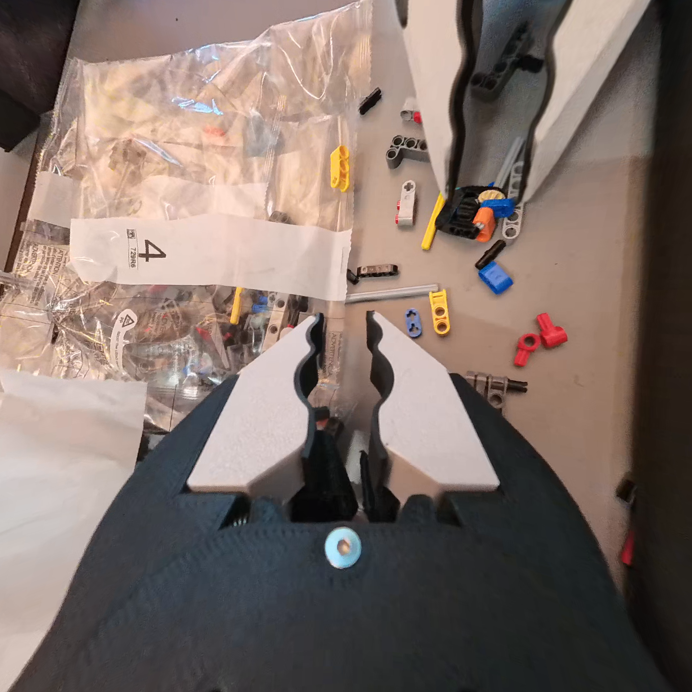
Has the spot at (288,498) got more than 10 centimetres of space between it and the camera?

No.

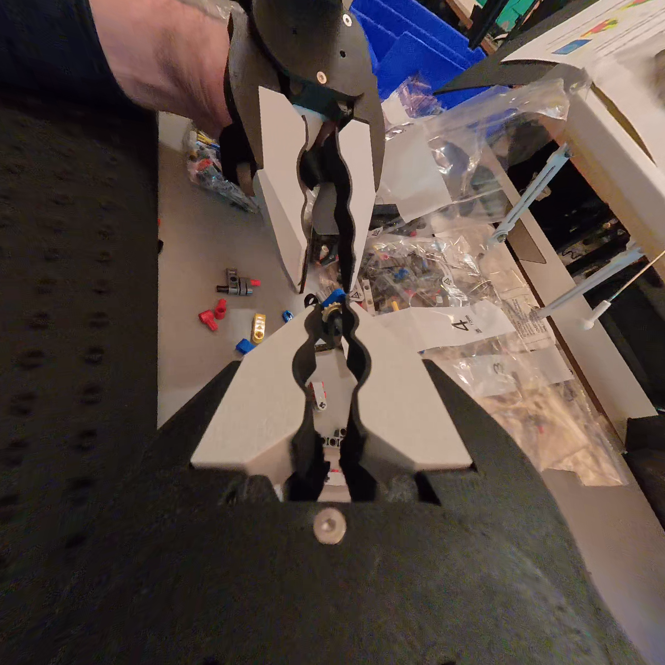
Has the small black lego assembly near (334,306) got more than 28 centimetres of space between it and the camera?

No.

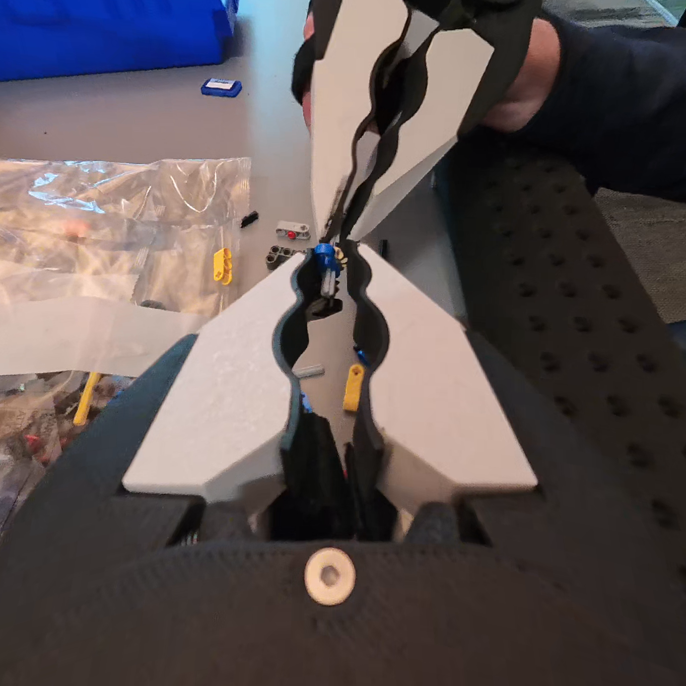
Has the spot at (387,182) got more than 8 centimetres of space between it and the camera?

Yes.

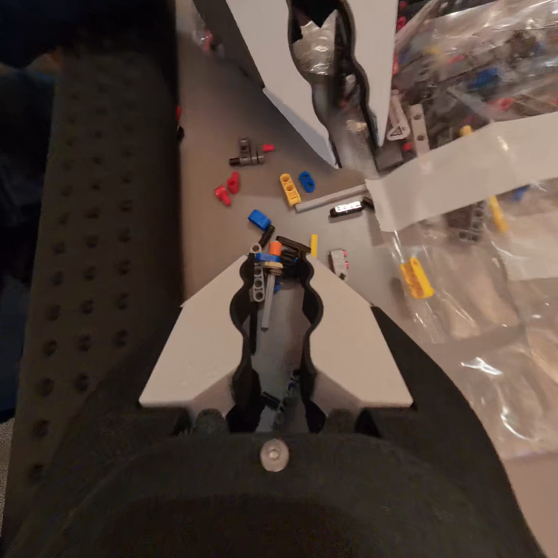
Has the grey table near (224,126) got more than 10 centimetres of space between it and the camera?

Yes.

